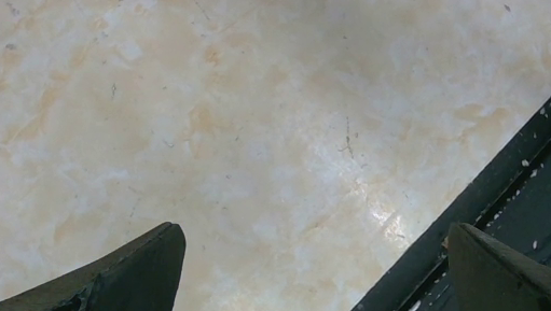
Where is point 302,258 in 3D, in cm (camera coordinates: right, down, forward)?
(2.0, 7.6, 33.7)

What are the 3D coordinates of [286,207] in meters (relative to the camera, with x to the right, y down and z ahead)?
(0.008, 0.038, 0.341)

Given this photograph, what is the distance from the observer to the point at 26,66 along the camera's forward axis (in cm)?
32.3

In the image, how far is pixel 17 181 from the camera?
0.311 meters

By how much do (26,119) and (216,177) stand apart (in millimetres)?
128

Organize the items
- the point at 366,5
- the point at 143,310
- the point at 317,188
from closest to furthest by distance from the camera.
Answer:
the point at 143,310 → the point at 317,188 → the point at 366,5

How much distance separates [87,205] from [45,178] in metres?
0.031

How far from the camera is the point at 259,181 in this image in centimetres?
34.0

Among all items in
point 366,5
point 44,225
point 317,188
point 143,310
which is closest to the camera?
point 143,310

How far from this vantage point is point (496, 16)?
399 mm

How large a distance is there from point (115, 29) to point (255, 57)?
98 mm

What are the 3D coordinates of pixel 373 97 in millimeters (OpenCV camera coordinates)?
(78, -46, 366)

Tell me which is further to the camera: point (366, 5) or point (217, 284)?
point (366, 5)

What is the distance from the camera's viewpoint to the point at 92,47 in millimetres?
332

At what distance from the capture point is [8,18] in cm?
32.5

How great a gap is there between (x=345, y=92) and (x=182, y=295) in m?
0.191

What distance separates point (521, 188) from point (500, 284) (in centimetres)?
31.5

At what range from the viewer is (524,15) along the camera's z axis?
0.404 m

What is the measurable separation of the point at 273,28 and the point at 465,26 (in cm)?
16.8

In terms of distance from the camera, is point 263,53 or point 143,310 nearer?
point 143,310

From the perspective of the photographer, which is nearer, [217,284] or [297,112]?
[217,284]

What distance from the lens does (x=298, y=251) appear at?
0.337 meters

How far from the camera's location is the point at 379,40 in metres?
0.374
